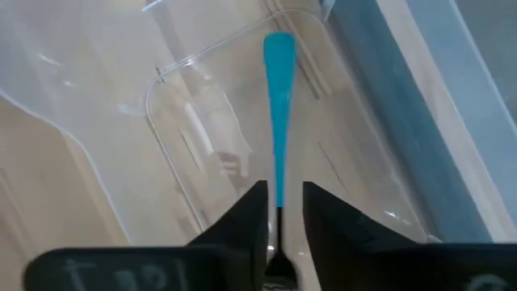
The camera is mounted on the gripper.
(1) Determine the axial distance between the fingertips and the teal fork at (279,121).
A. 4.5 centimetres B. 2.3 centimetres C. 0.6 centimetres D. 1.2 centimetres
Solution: A
